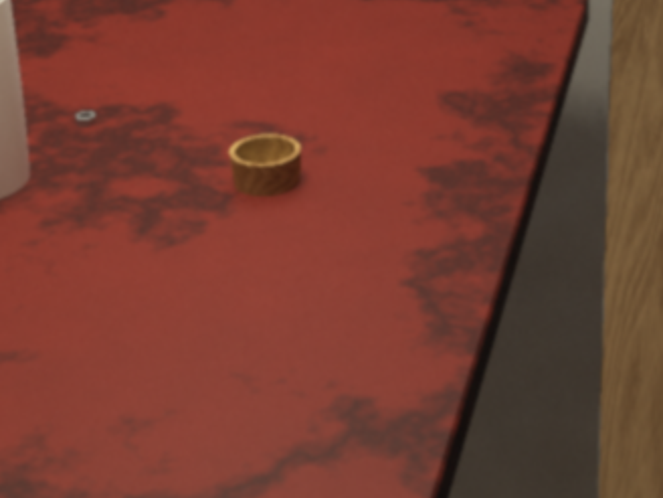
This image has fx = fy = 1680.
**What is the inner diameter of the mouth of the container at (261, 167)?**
About 1.6 inches.

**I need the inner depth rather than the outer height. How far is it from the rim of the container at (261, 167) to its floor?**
About 0.8 inches.

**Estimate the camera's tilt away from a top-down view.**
About 60°.

